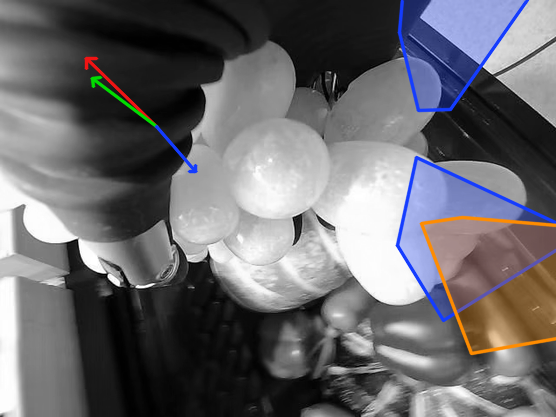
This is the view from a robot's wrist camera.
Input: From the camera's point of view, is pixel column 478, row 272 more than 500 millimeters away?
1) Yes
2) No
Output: 2
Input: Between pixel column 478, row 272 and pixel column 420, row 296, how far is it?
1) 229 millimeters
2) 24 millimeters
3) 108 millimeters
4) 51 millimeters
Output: 1
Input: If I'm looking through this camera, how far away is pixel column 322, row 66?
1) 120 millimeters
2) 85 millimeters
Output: 2
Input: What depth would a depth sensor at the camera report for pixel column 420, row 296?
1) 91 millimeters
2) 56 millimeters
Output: 1
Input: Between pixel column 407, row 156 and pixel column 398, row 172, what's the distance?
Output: 6 millimeters
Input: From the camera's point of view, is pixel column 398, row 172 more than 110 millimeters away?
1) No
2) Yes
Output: 1
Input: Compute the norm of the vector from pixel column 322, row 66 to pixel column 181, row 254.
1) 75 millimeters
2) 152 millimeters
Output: 1
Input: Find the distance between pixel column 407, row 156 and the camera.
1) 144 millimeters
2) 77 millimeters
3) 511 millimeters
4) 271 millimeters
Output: 2
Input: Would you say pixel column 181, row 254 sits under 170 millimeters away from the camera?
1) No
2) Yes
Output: 2
